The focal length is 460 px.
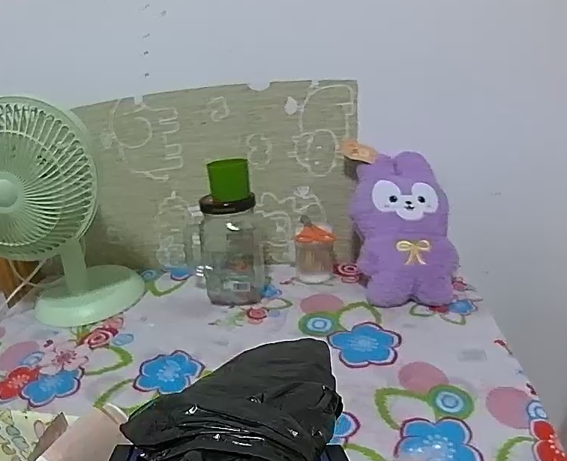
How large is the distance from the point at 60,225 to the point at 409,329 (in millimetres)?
434

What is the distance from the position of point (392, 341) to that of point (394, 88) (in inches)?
14.35

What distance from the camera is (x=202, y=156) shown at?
2.264ft

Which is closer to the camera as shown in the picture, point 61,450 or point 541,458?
point 61,450

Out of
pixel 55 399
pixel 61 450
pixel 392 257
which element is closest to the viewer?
pixel 61 450

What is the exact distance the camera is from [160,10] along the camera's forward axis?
24.27 inches

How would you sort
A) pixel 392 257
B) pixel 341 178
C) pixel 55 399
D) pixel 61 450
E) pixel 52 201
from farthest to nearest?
pixel 341 178
pixel 392 257
pixel 52 201
pixel 55 399
pixel 61 450

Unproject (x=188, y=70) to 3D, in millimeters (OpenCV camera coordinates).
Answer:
(-131, -241, 648)

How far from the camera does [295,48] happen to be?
0.634 m

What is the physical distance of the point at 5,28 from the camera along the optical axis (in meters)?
0.615

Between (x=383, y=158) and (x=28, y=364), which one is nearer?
(x=28, y=364)

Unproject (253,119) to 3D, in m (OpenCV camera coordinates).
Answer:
(-0.040, -0.165, 0.671)

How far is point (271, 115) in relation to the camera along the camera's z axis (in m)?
0.667

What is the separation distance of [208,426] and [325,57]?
24.44 inches

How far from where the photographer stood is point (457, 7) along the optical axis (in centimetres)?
59.9

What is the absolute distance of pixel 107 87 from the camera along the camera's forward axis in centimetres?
65.6

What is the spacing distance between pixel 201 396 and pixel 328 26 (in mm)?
621

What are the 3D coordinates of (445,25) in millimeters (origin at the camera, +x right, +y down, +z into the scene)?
(241, -312, 609)

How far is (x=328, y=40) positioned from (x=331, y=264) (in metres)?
0.325

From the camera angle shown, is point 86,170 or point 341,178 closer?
point 86,170

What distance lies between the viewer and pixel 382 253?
1.916 ft

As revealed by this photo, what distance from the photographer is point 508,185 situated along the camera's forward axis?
0.678 meters

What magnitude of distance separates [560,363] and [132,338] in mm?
782
